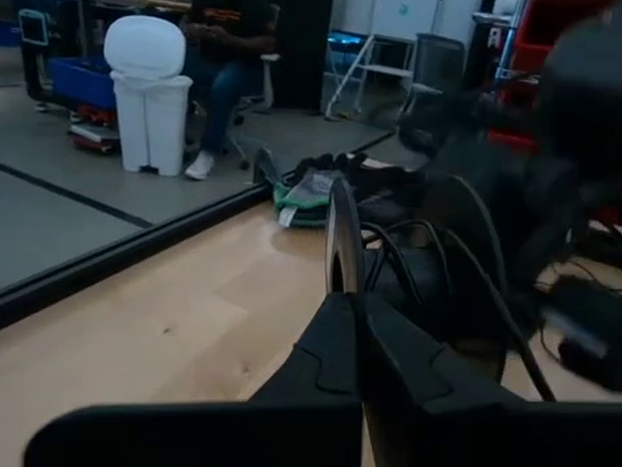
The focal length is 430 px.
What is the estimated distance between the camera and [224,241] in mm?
462

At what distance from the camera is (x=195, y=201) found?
248.2 centimetres

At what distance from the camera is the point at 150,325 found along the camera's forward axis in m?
0.325

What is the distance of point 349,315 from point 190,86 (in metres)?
2.809

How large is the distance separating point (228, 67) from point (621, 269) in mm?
2697

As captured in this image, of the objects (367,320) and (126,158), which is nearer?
(367,320)

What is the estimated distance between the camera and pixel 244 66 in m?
2.863

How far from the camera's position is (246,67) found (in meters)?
2.869

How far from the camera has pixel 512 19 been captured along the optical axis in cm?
171.7

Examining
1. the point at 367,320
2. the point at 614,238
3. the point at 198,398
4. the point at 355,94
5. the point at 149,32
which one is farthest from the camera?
the point at 355,94

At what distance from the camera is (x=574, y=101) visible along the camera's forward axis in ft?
0.729

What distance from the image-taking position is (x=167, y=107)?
261.6 centimetres

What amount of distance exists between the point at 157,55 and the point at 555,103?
2610 mm

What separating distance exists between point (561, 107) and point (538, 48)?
1.578 metres

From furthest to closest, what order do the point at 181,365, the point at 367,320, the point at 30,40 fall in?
the point at 30,40 → the point at 181,365 → the point at 367,320

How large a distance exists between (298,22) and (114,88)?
6.422ft

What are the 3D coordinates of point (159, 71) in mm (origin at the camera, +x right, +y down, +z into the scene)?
(-858, -919, 2481)

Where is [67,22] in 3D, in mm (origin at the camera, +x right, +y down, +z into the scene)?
(-1842, -1600, 3310)

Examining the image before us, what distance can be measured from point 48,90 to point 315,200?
382.4cm

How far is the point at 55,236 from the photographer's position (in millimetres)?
1936

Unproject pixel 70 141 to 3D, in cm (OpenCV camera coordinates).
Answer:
(-174.9, -67.0, 317.6)

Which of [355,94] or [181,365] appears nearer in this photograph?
[181,365]

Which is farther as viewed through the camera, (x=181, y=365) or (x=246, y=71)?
(x=246, y=71)
